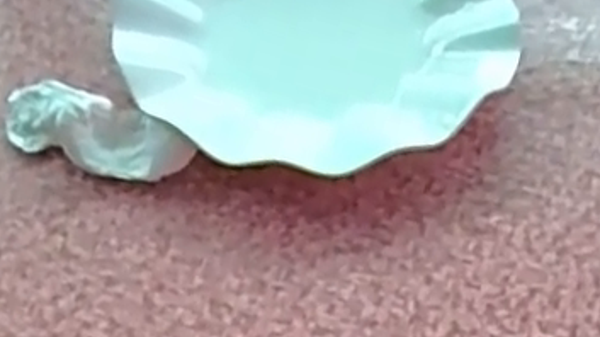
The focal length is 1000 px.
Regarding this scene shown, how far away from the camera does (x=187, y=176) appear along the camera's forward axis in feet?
1.431

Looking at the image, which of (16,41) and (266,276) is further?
(16,41)

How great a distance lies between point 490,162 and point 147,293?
0.158 metres

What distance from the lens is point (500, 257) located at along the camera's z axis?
410mm

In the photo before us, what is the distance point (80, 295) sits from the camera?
0.404 m

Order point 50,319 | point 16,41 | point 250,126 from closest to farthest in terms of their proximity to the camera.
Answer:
point 50,319 < point 250,126 < point 16,41

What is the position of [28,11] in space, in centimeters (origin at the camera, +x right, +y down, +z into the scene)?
(-13.7, -7.9, 50.1)

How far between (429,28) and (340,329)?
0.524 ft

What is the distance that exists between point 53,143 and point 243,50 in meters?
0.099

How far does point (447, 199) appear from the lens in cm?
42.6

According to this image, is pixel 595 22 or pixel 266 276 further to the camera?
pixel 595 22

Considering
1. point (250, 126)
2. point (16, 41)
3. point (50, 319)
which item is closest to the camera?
point (50, 319)

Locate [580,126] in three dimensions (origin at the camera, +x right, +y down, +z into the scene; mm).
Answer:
(127, -19, 448)

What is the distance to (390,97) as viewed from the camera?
0.449 m

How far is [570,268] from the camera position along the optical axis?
40.6 cm

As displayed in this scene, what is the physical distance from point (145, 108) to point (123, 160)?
26 mm

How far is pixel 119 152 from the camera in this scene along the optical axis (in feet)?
1.424

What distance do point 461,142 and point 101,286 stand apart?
0.168 meters

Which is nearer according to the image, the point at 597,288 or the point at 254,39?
the point at 597,288

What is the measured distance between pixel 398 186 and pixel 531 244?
2.39 inches

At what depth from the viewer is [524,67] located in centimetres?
46.7

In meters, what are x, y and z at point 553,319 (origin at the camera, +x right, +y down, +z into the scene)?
(0.099, 0.059, 0.392)

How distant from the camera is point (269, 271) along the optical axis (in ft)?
1.339
